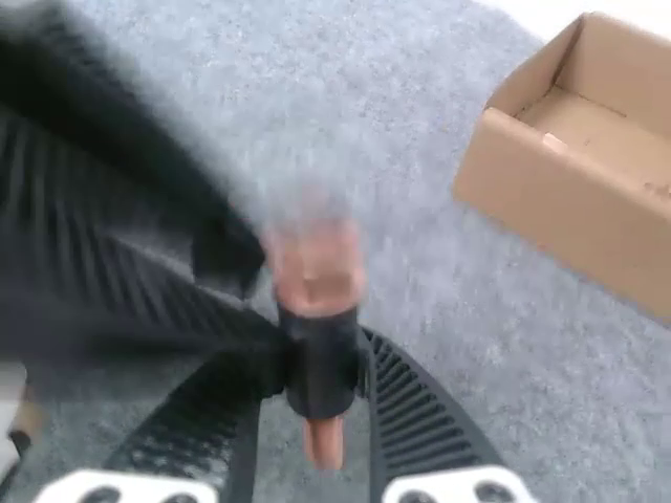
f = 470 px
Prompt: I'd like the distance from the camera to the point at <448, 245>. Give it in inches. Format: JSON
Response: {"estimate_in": 11.7}

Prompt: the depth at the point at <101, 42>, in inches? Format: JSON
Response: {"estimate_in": 15.0}

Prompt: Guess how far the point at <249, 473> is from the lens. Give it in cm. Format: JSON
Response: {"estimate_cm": 9.0}

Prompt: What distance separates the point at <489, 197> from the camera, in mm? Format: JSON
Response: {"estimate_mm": 305}

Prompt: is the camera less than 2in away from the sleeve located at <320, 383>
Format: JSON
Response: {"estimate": false}

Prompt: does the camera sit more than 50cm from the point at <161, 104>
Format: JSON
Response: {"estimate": false}

